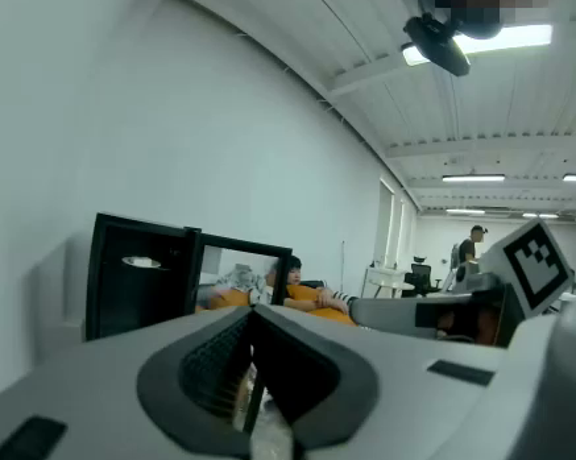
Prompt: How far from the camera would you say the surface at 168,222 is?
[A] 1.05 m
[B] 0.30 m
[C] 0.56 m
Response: [A]

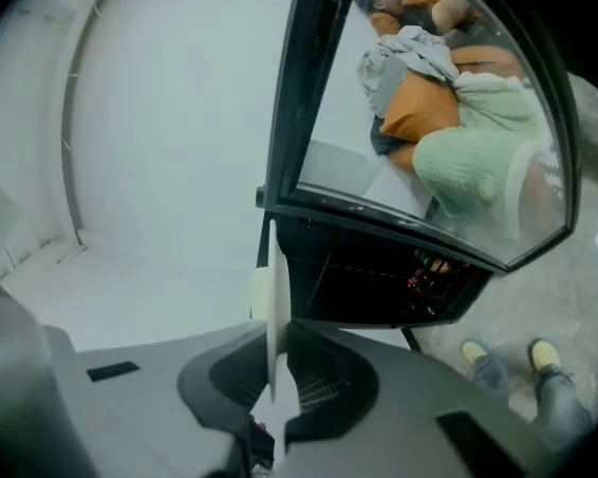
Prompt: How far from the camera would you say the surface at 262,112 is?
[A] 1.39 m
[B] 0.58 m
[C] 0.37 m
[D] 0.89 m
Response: [B]

